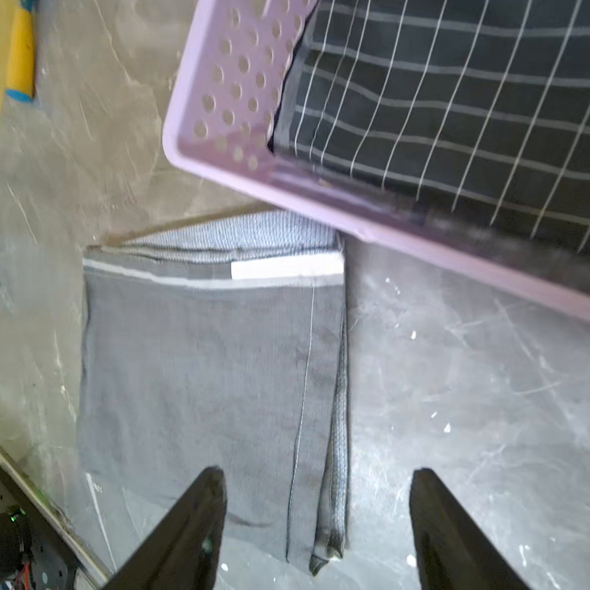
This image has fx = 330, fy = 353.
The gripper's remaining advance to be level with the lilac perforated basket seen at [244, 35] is 18 cm.
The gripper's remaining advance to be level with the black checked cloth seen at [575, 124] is 9 cm.
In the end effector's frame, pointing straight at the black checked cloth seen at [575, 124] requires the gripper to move up.
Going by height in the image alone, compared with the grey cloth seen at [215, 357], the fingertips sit lower.
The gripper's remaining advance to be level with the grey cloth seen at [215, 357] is 14 cm.
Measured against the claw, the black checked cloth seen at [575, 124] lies right.
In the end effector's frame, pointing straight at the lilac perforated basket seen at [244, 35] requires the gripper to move up.
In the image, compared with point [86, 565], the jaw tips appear higher.
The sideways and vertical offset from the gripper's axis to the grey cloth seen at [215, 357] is 7 cm left and 6 cm down.
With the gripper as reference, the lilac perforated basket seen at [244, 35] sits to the left.
